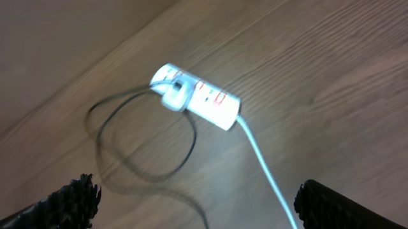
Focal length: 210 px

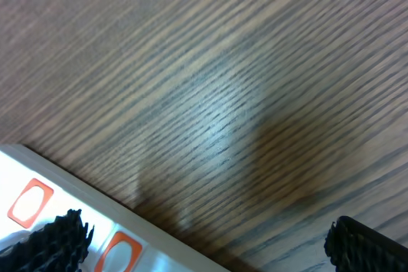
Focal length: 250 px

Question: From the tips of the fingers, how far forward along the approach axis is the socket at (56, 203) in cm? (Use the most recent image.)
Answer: 2.9

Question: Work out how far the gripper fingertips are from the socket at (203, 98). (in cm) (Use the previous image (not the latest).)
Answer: 34.4

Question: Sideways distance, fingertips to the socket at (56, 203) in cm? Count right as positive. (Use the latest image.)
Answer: -8.2

